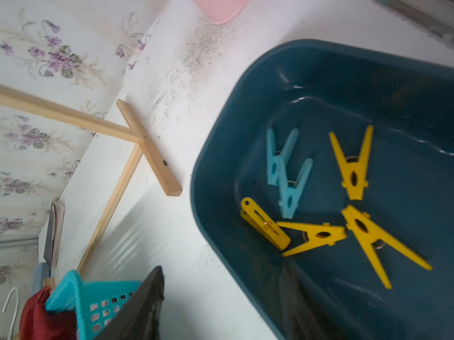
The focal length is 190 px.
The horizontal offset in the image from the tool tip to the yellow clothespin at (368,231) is 11.0 cm right.
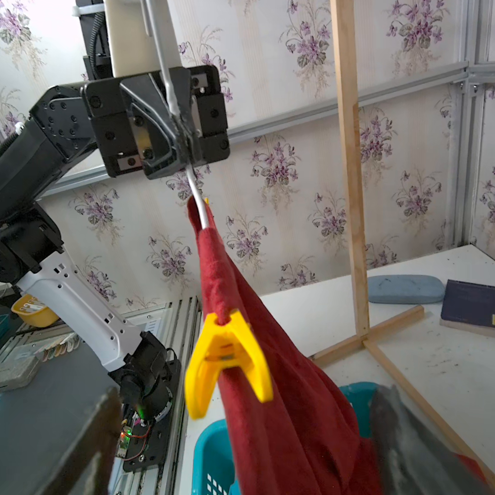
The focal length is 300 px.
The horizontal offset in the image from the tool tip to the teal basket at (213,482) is 3.8 cm left.
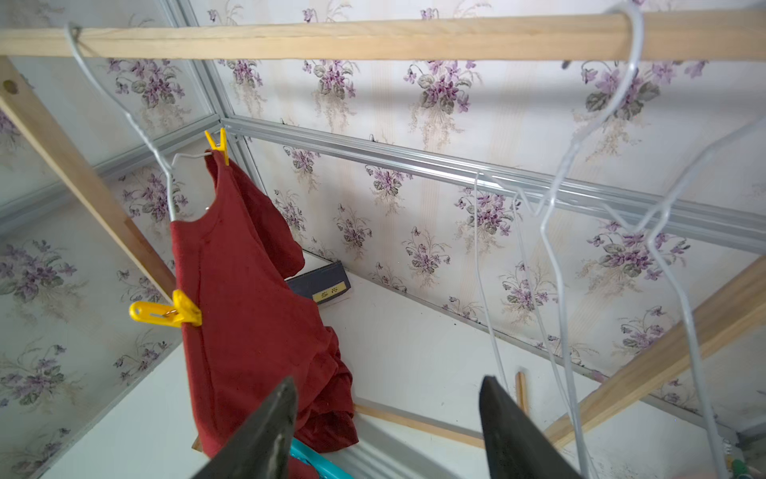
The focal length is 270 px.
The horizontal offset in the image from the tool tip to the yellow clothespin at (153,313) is 16.4 cm left.
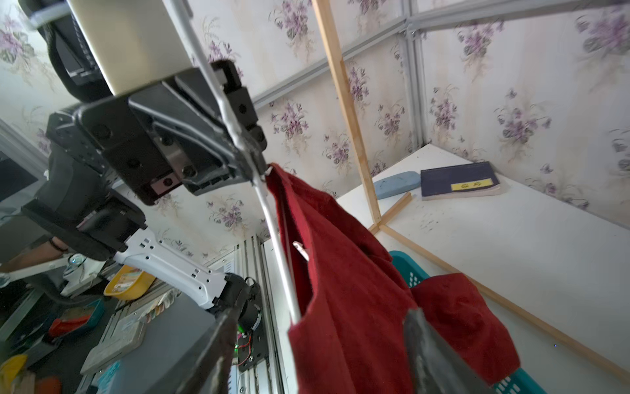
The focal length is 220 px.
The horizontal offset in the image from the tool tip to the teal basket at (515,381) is 23.9 cm right.
